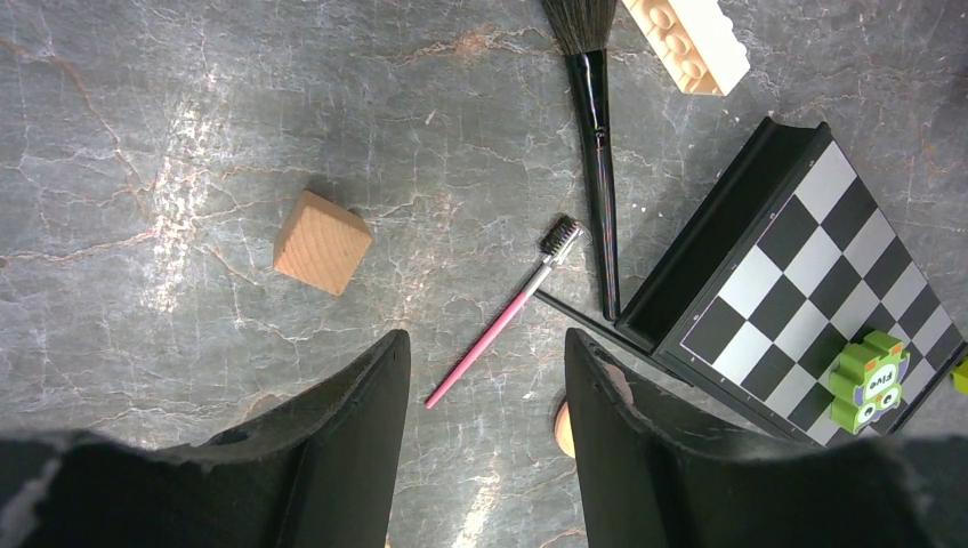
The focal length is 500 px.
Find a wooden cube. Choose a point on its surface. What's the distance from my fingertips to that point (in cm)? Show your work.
Where the fingertips would meet: pixel (485, 337), depth ≈ 14.9 cm
Wooden cube: pixel (324, 239), depth ≈ 19.8 cm
Ahead = object depth - fingertip depth = 19.8 - 14.9 = 4.9 cm
Right of the fingertips ≈ -6.5 cm
Down from the fingertips ≈ -3.3 cm
Distance = √(ahead² + right² + down²) = √(4.9² + (-6.5)² + (-3.3)²) = 8.8 cm
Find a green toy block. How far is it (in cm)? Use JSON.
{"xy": [872, 364], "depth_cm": 33.8}
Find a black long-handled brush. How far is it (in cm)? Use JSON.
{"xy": [586, 65], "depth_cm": 23.1}
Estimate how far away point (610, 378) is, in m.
0.099
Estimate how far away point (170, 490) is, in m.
0.043
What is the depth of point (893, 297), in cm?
35.1
